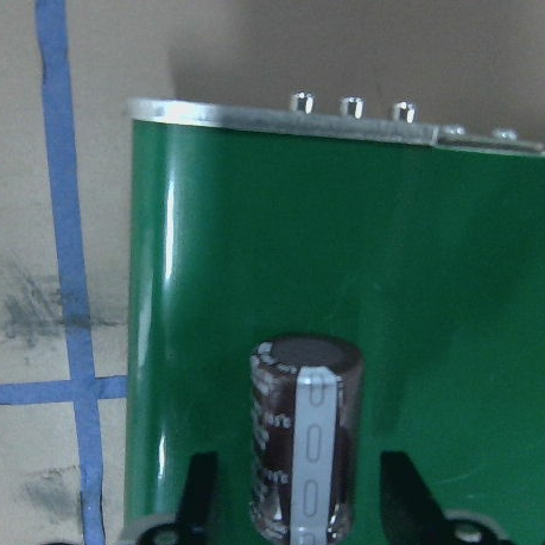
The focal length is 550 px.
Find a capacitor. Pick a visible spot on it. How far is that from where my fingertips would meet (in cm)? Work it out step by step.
Where the fingertips would meet: pixel (297, 484), depth ≈ 16.0 cm
Capacitor: pixel (305, 376), depth ≈ 13.2 cm
Ahead = object depth - fingertip depth = 13.2 - 16.0 = -2.8 cm
Right of the fingertips ≈ 0.0 cm
Down from the fingertips ≈ -3.6 cm
Distance = sqrt(ahead^2 + right^2 + down^2) = sqrt((-2.8)^2 + 0.0^2 + (-3.6)^2) = 4.6 cm
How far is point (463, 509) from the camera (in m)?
0.185
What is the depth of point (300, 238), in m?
0.152
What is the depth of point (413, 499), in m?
0.128
